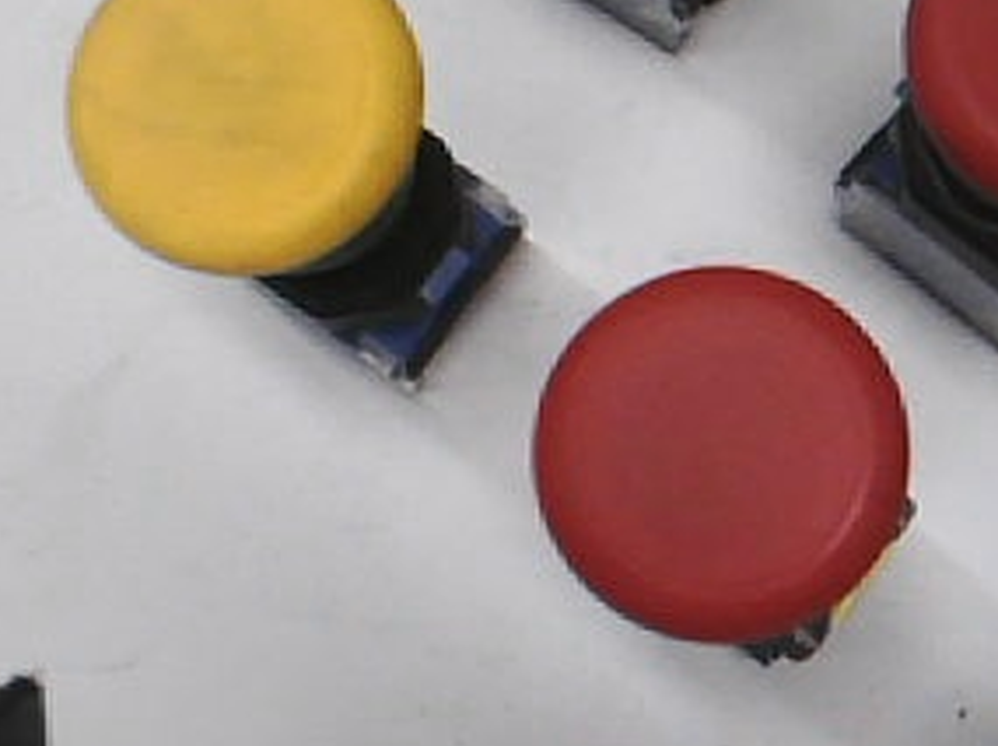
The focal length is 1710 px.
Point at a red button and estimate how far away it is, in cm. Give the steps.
Position in the image: (719, 422)
Edges: (590, 323), (852, 586)
Size in pixels = √((852 − 590)² + (586 − 323)²) = 371 px
Real size ≈ 3.7 cm
Distance = focal length × real size / size in pixels = 1710 × 3.7 / 371 = 17.1 cm
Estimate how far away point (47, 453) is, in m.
0.250
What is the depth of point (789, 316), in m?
0.174
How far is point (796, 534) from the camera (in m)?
0.170
